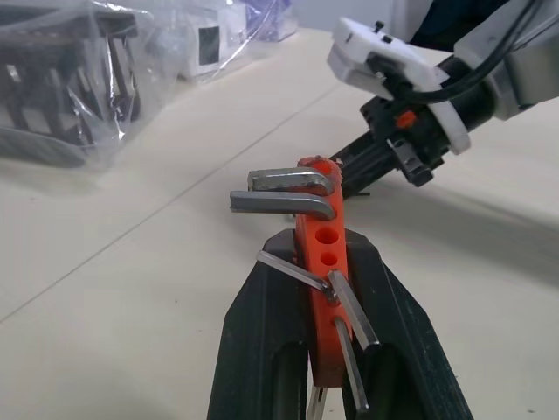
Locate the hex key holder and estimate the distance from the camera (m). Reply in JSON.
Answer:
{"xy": [319, 290], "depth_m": 0.066}

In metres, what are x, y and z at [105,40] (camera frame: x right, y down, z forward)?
(-0.157, -0.154, 0.303)

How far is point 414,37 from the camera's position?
1003mm

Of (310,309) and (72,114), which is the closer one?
(310,309)

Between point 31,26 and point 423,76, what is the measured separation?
288mm

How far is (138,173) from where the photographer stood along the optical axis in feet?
0.957

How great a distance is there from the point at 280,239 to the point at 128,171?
0.818 ft

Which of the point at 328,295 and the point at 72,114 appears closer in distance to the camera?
the point at 328,295

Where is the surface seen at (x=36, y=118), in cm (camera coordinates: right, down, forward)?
(-18.9, -7.2, 26.0)

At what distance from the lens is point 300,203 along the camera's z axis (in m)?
0.069

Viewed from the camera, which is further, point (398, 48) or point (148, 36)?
point (148, 36)

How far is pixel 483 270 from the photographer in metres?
0.215

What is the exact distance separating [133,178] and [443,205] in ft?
0.830

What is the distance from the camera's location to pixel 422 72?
0.186 metres

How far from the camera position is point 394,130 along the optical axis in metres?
0.218

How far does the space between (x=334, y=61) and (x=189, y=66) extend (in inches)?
11.15

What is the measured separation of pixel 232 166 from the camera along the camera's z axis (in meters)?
0.303

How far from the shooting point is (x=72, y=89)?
270mm
